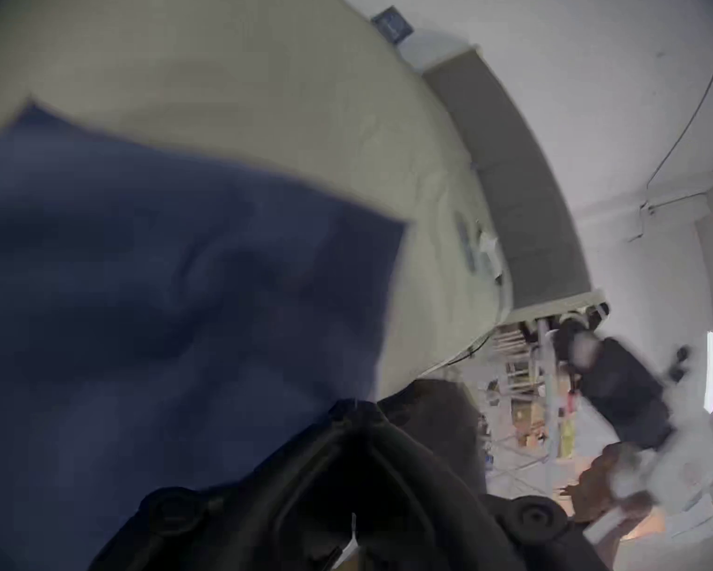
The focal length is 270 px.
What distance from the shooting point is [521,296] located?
28.25 inches

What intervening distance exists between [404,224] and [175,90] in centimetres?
26.9

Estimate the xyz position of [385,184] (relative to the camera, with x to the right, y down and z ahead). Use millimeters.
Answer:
(35, -120, 300)

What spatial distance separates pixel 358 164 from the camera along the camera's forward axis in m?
0.264

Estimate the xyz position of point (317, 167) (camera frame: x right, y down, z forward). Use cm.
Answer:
(-3.3, -10.1, 21.1)

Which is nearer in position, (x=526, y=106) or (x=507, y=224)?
(x=507, y=224)

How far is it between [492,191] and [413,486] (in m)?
0.915

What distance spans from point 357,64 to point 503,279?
66.0 cm

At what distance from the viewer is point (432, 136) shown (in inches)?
22.58

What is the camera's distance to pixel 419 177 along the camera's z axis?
407mm

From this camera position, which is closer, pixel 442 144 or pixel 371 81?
pixel 371 81

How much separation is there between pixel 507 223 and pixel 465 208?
0.762 feet

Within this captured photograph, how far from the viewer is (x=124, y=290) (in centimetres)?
9.9

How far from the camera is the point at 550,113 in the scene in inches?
49.30

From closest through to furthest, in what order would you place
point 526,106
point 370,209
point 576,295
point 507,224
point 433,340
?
point 370,209 → point 433,340 → point 576,295 → point 507,224 → point 526,106

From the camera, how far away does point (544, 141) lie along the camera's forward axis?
1.557 meters

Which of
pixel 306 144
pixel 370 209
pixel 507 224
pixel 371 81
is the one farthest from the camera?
pixel 507 224

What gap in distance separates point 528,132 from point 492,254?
50.2cm

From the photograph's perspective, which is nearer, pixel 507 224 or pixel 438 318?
pixel 438 318

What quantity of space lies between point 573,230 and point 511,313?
0.341 metres

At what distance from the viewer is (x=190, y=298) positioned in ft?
0.416

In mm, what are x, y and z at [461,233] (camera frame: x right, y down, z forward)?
(228, -114, 541)

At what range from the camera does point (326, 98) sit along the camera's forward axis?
244 millimetres
